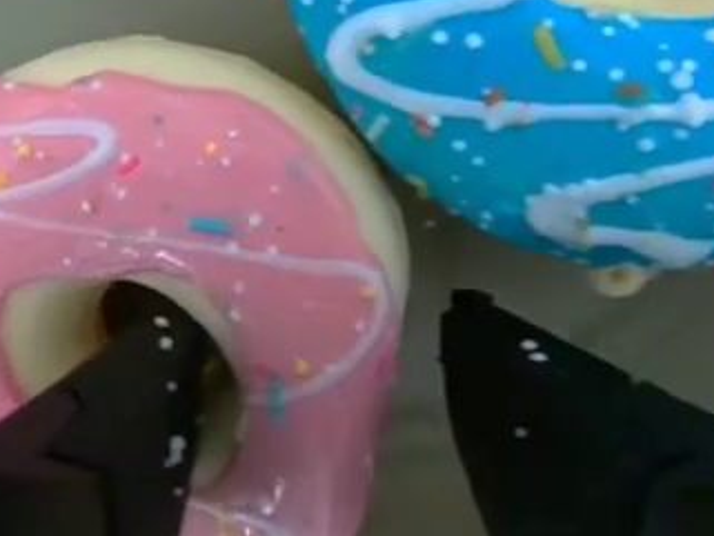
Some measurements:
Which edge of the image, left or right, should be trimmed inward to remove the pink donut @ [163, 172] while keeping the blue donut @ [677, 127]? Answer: left
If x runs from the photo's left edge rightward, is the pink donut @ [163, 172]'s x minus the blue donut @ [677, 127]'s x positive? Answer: no
